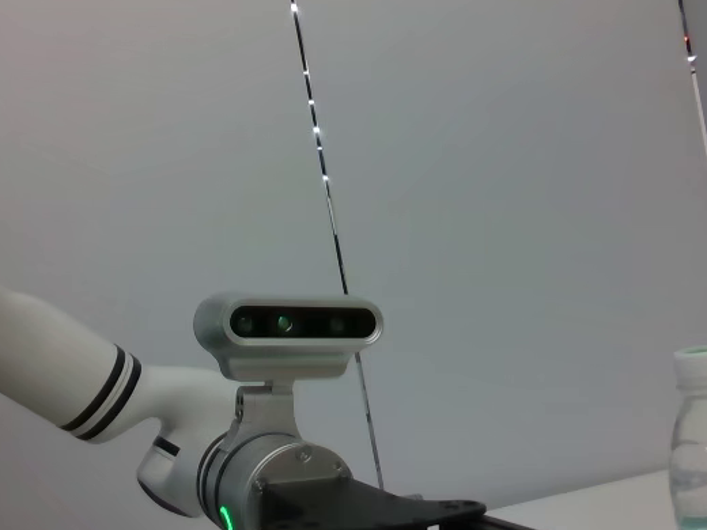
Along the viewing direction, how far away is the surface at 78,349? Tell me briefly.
It's 459 mm away.
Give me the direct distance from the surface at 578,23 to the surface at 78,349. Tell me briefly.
It comes to 624 mm.
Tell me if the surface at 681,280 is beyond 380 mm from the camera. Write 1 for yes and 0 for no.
1
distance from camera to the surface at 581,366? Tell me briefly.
Its depth is about 844 mm.
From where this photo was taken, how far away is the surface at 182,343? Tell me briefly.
Somewhere near 796 mm.
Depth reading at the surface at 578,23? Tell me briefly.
The camera is 851 mm from the surface at 578,23.
